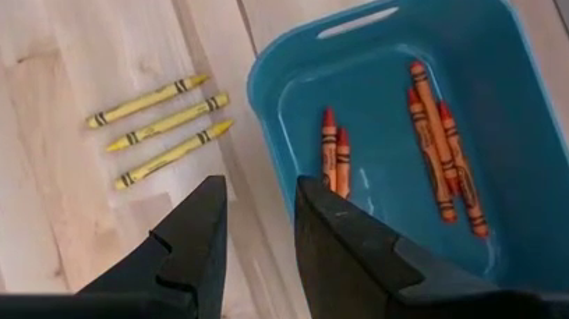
1. Tell me how far into the scene the teal bin at (368, 10) sits, measured from the camera. Tell me briefly.
24.1 centimeters, roughly.
2. Tell me how far into the scene point (267, 116) sits, measured from the camera. Tell me briefly.
29.0 centimeters, roughly.
3. Tell me how far into the scene point (444, 283) sits, measured from the camera. Tell me briefly.
6.5 centimeters, roughly.
4. Tell me how far into the scene point (127, 14) sits, measured from the camera. Tell me briefly.
30.6 centimeters, roughly.
5. Tell me how far into the scene point (511, 94) sits, measured from the camera. Tell me briefly.
26.5 centimeters, roughly.
